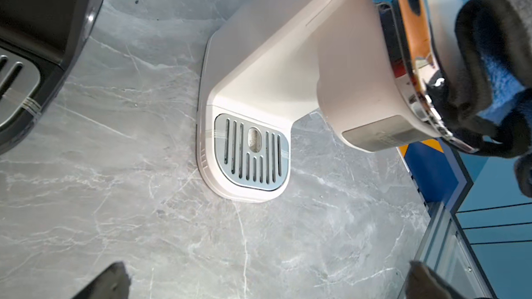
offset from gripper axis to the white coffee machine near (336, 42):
4.8 cm right / 3.8 cm up.
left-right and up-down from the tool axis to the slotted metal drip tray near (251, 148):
2.2 cm left / 9.2 cm down.
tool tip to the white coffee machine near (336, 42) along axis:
14.7 cm.
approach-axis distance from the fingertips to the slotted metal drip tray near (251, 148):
21.4 cm.
